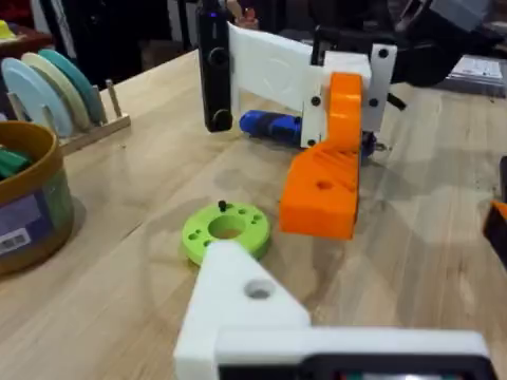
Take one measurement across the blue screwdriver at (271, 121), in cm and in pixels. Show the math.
Physical size ~ 4.1 cm
Edges: (269, 139), (273, 111)
Size in pixels = sqrt((273 - 269)**2 + (139 - 111)**2) = 28 px
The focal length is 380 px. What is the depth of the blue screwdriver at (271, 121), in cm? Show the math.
Depth = focal length * physical size / size in pixels = 380 * 4.1 / 28 = 55.6 cm
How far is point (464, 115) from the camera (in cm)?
70.0
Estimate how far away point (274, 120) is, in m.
0.566
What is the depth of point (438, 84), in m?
0.800
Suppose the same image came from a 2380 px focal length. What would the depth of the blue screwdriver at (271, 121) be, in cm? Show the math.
Depth = focal length * physical size / size in pixels = 2380 * 4.1 / 28 = 348.5 cm
